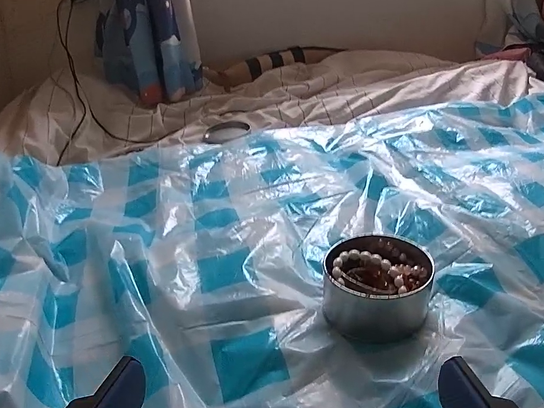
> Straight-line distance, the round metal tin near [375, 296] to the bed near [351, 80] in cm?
~83 cm
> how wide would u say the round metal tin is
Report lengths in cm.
~9 cm
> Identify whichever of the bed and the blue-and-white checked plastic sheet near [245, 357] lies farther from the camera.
the bed
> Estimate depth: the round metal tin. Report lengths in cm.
~27 cm
